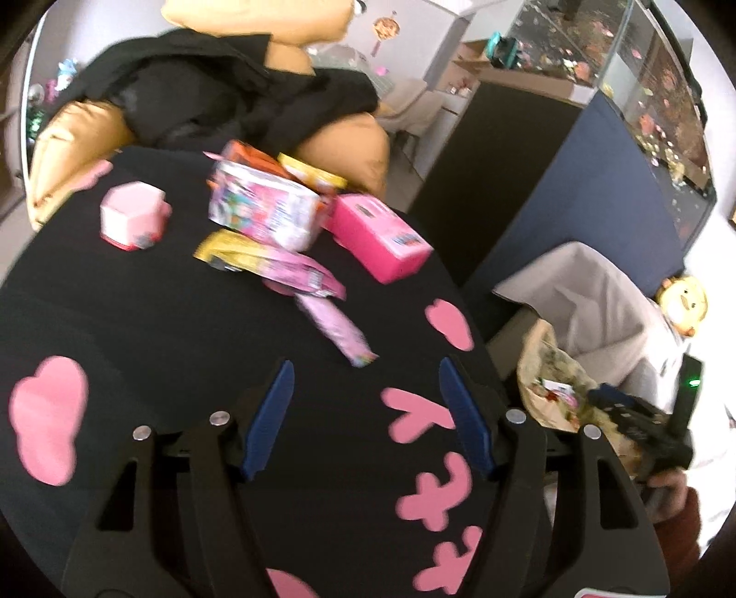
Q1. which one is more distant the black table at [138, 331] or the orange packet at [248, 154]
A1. the orange packet

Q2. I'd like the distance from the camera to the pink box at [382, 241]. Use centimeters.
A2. ~30.1 centimeters

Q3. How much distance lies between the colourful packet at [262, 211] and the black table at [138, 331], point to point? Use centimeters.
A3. ~15.3 centimeters

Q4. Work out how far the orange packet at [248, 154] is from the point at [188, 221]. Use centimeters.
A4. ~9.6 centimeters

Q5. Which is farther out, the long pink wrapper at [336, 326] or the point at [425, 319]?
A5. the point at [425, 319]

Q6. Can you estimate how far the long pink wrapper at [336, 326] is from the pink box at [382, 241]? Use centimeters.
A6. ~11.9 centimeters

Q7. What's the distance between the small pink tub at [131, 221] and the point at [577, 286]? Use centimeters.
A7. ~67.4 centimeters

